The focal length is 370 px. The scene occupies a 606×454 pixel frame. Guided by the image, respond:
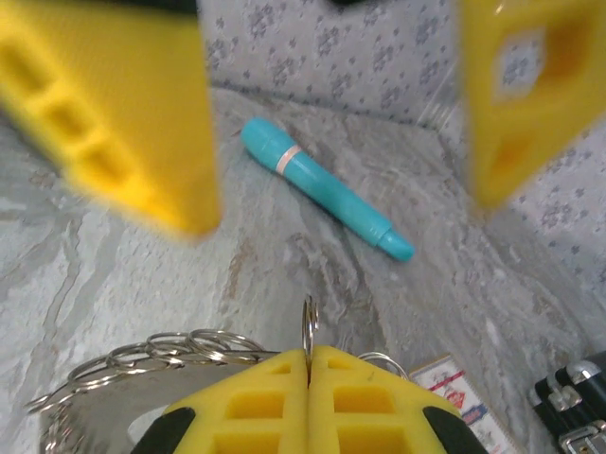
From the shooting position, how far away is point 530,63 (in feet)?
2.04

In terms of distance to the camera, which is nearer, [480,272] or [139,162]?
[139,162]

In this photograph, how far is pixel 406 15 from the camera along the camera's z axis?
23.88 inches

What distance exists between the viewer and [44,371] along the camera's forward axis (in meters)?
0.21

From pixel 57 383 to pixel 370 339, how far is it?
22.1cm

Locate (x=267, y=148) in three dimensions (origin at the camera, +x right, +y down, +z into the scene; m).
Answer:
(-0.041, -0.088, 0.414)

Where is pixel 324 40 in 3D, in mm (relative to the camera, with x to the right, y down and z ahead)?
(32, -302, 593)

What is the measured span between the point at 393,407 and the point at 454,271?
15.56 inches

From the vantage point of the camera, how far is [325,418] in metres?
0.06

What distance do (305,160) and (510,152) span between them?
1.175 feet

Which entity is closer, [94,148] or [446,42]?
[94,148]

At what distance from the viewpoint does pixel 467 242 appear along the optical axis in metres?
0.49

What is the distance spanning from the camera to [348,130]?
0.60m

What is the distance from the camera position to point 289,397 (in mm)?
68

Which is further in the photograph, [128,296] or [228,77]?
[228,77]

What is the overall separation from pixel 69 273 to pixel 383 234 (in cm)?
27.8

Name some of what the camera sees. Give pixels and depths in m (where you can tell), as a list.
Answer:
- teal pen [322,189]: 0.401 m
- thin silvery keyring [309,326]

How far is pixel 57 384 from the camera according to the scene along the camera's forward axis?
20.6cm
